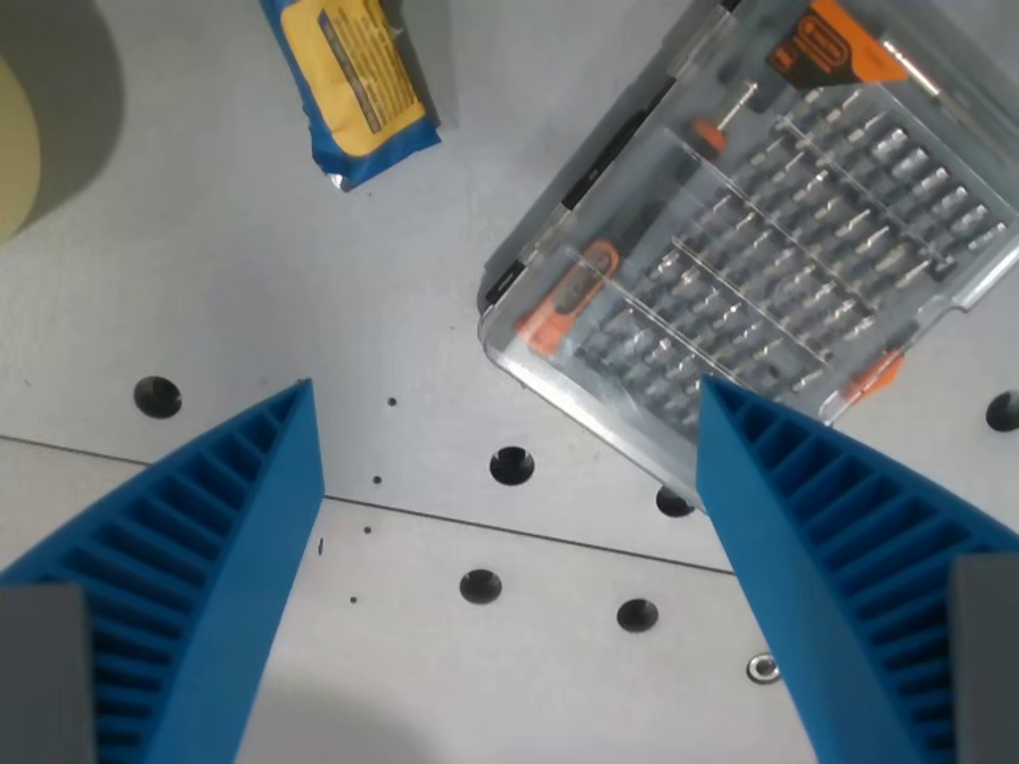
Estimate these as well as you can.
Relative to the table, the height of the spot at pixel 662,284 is 18 mm.
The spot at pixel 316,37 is 28 mm above the table.
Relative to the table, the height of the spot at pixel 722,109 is 15 mm.
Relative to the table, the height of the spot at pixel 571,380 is 18 mm.
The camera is 339 mm above the table.
